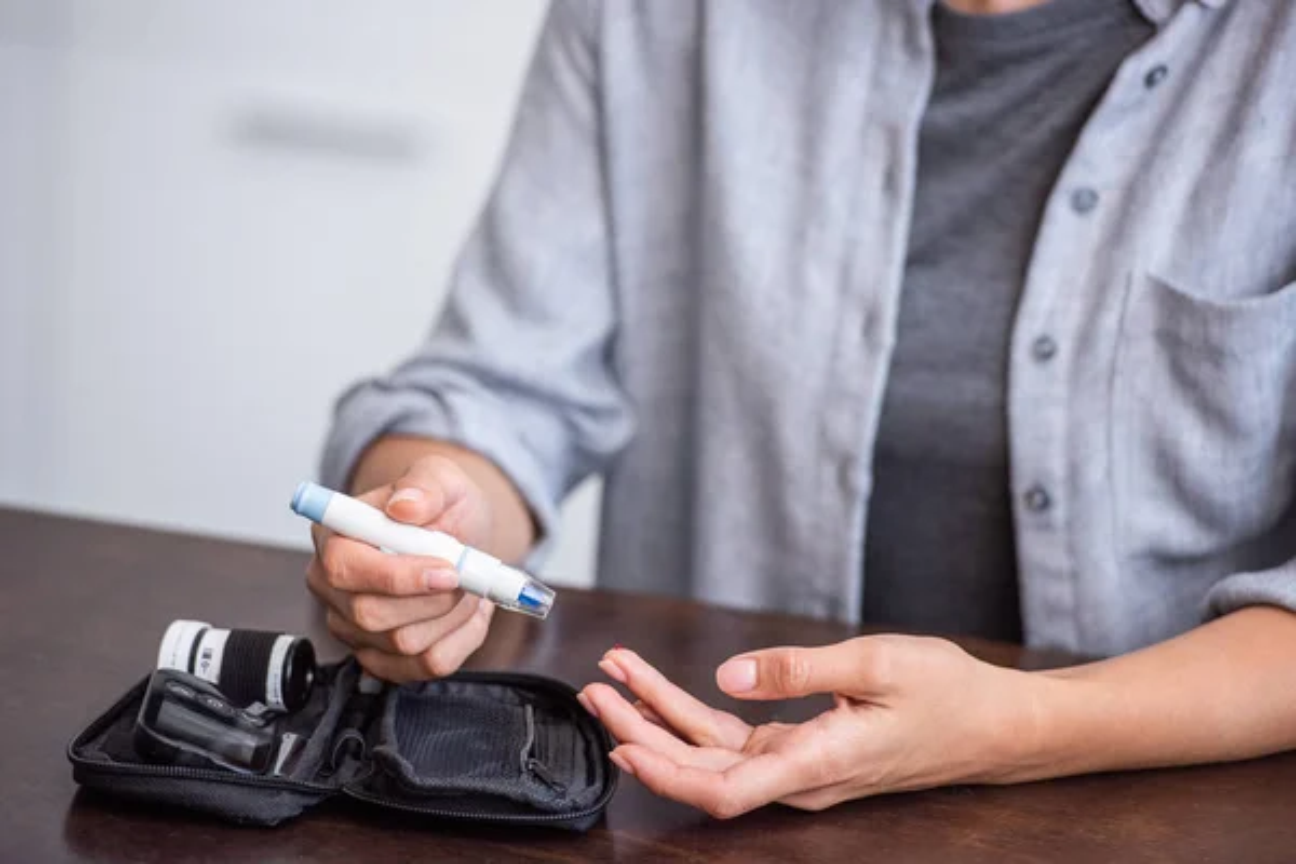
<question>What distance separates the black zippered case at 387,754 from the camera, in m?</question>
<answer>0.850 metres.</answer>
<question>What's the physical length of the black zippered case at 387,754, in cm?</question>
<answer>20.0 centimetres.</answer>
